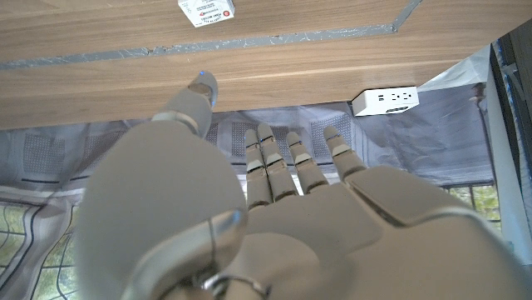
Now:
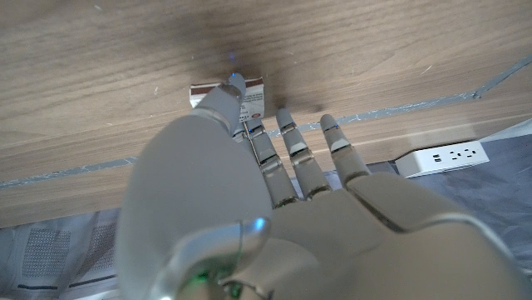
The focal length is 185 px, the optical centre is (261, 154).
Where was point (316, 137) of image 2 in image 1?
[277, 55]
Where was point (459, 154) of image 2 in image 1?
[398, 96]
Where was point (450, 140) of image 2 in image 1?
[394, 83]
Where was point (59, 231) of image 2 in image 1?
[53, 138]
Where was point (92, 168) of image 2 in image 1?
[91, 57]
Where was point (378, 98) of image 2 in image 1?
[318, 18]
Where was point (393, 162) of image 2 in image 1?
[350, 102]
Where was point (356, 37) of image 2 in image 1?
out of view
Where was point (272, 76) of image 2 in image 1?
out of view
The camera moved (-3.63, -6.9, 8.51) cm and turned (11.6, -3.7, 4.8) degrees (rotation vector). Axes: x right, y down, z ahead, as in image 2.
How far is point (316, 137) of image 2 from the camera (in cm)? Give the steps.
In image 1: (277, 55)
Lens distortion: small, but non-square pixels can throw off triangulation
Estimated depth ≈ 24.1 cm
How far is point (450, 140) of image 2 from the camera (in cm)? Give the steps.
In image 1: (394, 83)
Lens distortion: small, but non-square pixels can throw off triangulation
Estimated depth ≈ 34.6 cm
